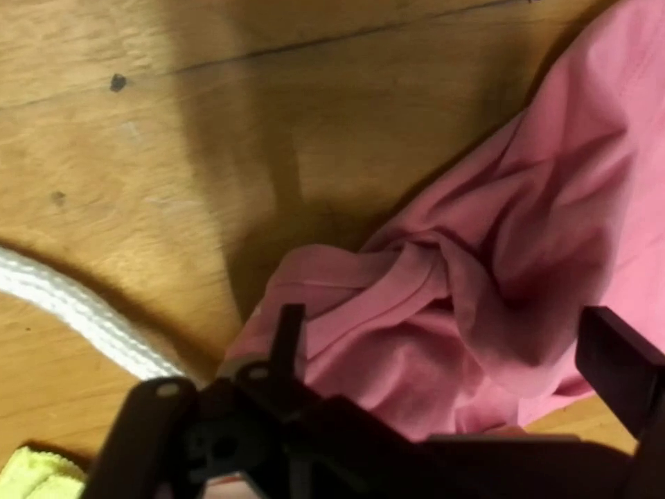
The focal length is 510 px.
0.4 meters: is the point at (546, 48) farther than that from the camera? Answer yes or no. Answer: no
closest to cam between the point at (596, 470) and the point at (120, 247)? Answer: the point at (596, 470)
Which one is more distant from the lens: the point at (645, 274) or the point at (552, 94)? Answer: the point at (645, 274)
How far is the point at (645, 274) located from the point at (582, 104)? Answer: 0.089 meters
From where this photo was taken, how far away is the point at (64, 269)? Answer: 0.196 meters
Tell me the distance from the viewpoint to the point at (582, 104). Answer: 0.182 meters
